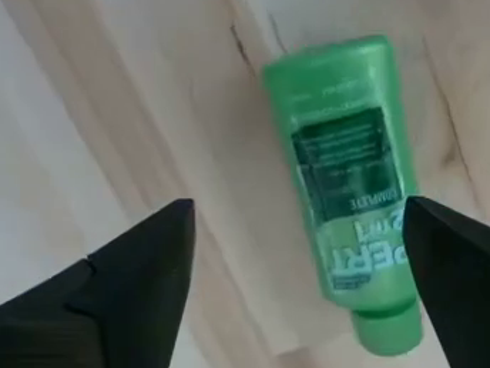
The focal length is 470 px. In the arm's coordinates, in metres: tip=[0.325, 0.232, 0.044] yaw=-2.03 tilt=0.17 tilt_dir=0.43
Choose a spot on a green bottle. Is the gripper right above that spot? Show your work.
Green bottle: pixel (346, 218)
Going straight down, the gripper lands at: (315, 192)
Offset right in the image ≈ 0.009 m
Offset up in the image ≈ -0.008 m
Image right, in the arm's axes = (cos(yaw), sin(yaw)) = (cos(-2.03), sin(-2.03)) = (-0.443, -0.896)
Image up, in the arm's axes = (-sin(yaw), cos(yaw)) = (0.896, -0.443)
Move = offset right × image right + offset up × image up = 0.009 × (-0.443, -0.896) + (-0.008) × (0.896, -0.443) = (-0.011, -0.005) m
Goal = tip + move = (0.325, 0.232) + (-0.011, -0.005) = (0.314, 0.227) m
Length of the move = √((-0.011)² + (-0.005)²) = 0.012 m
Lined up (within 0.02 m)? 0.012 < 0.02, so yes
